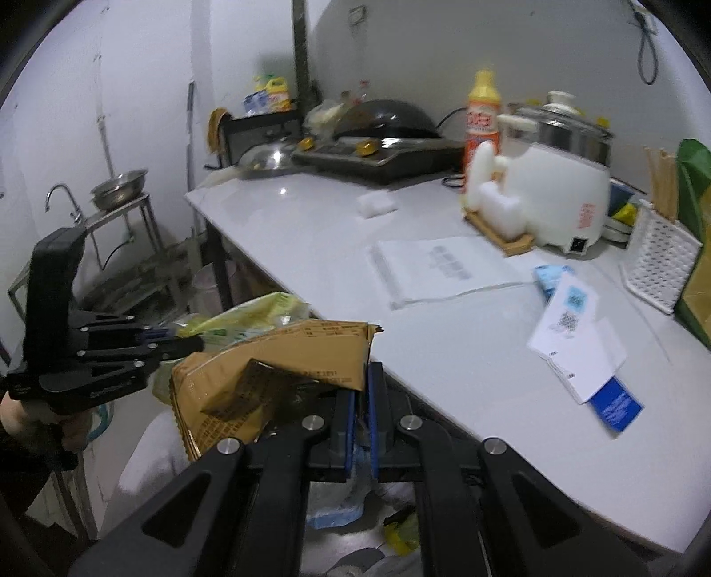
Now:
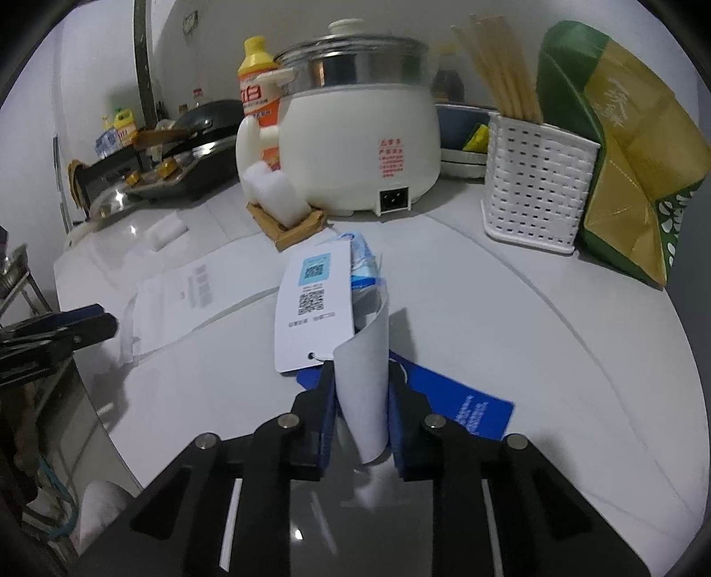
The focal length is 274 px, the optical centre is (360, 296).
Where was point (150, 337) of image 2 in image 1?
[409, 289]
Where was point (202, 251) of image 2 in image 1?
[429, 234]
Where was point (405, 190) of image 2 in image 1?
[585, 240]
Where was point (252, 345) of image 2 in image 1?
[515, 316]
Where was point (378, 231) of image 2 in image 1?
[566, 264]
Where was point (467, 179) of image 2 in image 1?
[608, 241]
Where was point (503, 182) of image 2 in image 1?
[645, 255]
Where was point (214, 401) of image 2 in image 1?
[498, 347]
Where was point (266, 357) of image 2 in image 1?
[527, 326]
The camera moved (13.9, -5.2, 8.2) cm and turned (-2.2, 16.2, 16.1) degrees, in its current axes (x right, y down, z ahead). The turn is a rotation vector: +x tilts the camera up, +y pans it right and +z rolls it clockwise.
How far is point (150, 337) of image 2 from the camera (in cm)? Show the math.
In image 1: (409, 289)
Lens distortion: too large to triangulate
Estimated depth: about 17.0 cm
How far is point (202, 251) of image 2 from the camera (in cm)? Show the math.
In image 1: (429, 234)
Lens distortion: too large to triangulate
Estimated depth: about 26.2 cm
